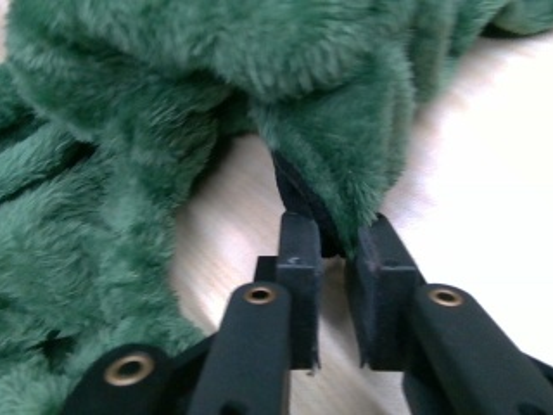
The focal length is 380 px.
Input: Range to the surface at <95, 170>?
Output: That's 101 millimetres.
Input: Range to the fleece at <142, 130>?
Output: That's 86 millimetres.
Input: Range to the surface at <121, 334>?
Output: That's 90 millimetres.
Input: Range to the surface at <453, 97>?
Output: That's 137 millimetres.
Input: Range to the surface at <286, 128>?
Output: That's 78 millimetres.
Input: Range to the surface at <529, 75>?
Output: That's 136 millimetres.
